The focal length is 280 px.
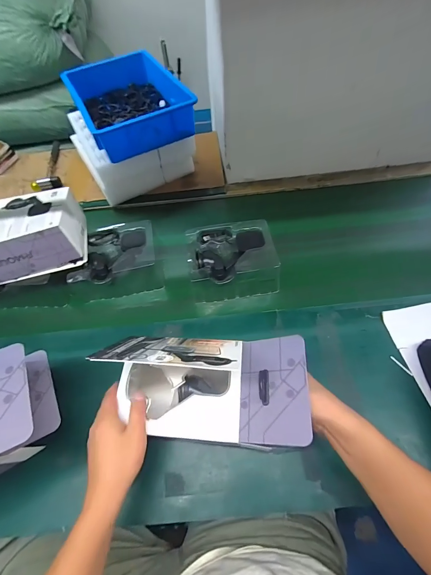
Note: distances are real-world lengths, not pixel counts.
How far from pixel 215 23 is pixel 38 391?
51.53 inches

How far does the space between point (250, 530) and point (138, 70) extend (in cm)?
126.9

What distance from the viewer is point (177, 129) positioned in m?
0.751

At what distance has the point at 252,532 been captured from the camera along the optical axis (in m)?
0.476

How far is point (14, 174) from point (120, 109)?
1.521 feet

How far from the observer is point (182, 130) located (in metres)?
0.762

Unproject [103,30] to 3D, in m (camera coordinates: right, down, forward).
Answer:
(-0.792, -1.819, 2.010)

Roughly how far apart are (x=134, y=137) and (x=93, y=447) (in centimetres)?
68.1

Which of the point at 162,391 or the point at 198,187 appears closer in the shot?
the point at 162,391

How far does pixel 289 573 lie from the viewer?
376mm

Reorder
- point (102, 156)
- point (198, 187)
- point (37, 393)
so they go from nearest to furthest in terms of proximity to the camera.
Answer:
point (37, 393)
point (102, 156)
point (198, 187)

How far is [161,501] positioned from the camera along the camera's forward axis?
1.441 feet

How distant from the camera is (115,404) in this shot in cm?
43.1

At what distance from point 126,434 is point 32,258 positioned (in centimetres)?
41.3

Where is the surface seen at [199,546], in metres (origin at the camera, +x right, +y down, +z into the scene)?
(-0.028, 0.434, 0.475)

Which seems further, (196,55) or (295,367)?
(196,55)

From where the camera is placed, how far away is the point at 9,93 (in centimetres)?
156.3

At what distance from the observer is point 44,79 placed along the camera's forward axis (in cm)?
154.3

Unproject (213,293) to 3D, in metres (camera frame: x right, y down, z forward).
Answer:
(-0.004, 0.013, 0.643)

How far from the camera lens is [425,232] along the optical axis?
82.2 centimetres

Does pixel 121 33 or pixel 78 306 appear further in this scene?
pixel 121 33

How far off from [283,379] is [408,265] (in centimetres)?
71.1

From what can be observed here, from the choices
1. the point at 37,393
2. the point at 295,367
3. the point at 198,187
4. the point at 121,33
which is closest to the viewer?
the point at 295,367
